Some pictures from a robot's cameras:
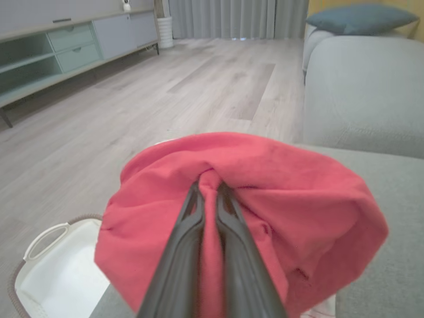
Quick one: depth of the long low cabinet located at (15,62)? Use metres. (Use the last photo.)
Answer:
1.40 m
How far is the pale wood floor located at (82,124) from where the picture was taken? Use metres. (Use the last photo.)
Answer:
1.34 m
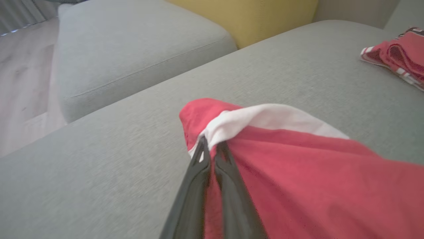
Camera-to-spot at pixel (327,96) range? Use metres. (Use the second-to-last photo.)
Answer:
0.65 m
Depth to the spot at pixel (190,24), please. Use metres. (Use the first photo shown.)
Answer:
3.51 m
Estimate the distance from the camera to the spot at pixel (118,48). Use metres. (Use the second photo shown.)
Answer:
0.45 m
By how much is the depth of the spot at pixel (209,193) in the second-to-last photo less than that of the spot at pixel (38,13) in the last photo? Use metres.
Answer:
2.08 m
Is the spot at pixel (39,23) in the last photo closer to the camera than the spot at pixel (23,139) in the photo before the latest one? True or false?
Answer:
False
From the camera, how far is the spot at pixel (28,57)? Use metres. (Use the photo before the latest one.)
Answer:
1.52 m
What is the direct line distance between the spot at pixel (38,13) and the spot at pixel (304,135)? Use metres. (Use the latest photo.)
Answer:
3.71 m
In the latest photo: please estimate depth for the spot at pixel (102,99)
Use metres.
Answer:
0.40 m
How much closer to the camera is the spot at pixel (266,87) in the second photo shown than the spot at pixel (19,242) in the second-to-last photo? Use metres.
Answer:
0.41 m
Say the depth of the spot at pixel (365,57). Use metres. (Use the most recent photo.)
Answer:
0.28 m
